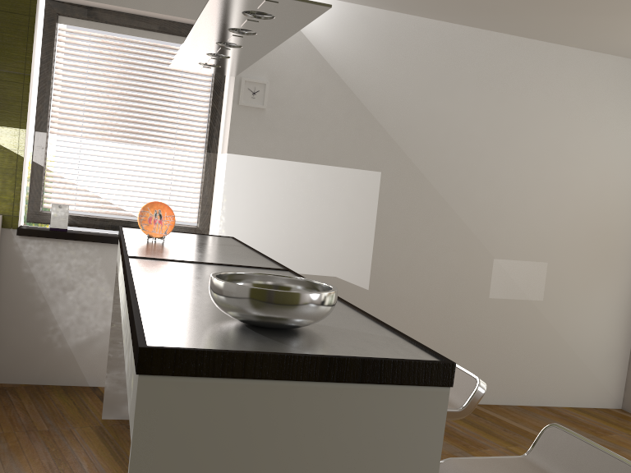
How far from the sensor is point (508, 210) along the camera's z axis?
5.43 m

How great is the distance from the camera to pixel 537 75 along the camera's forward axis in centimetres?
540

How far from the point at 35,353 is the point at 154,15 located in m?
2.34

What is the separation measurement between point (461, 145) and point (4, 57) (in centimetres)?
309

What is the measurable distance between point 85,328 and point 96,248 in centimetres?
53

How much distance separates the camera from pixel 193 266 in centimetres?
273

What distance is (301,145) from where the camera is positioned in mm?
4961

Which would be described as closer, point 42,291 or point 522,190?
point 42,291

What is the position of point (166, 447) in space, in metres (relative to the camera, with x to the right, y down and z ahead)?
(-0.29, 0.41, 1.40)

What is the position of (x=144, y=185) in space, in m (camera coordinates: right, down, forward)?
(-1.17, -0.35, 5.00)

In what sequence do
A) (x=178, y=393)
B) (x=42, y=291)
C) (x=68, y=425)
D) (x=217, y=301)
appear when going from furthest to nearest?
(x=42, y=291), (x=68, y=425), (x=217, y=301), (x=178, y=393)

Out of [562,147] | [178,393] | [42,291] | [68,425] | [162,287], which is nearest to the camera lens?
[178,393]

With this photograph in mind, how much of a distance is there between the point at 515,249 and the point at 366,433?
4219mm

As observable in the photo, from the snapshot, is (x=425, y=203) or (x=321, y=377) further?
(x=425, y=203)

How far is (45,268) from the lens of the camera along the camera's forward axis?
4.70 m

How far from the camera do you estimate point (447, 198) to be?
5.29 m

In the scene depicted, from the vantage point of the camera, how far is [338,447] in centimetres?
150

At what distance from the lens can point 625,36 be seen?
4972mm

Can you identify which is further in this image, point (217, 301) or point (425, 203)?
point (425, 203)

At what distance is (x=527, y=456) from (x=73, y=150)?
3.71 m

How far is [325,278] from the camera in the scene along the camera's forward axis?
5096 millimetres

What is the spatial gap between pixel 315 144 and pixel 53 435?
246 cm

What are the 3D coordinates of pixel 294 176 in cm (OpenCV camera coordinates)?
(-14, -40, 497)
